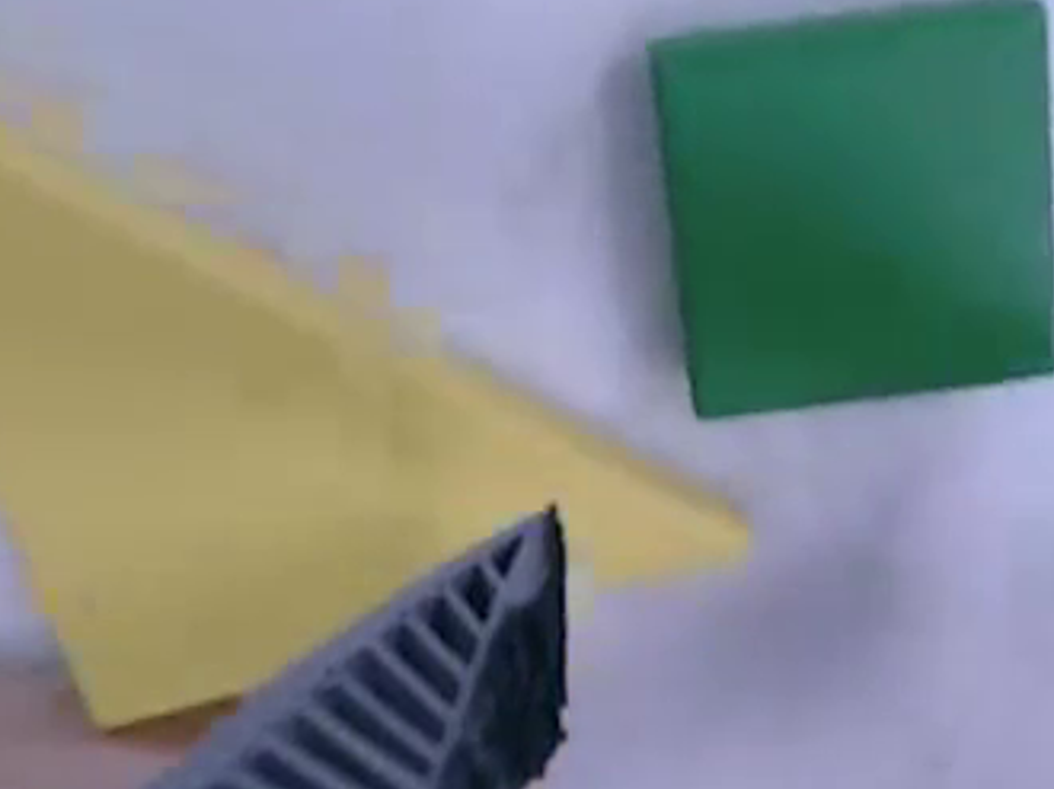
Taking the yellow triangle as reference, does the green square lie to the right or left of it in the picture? right
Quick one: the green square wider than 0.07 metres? No
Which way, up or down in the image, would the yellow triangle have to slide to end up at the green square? up
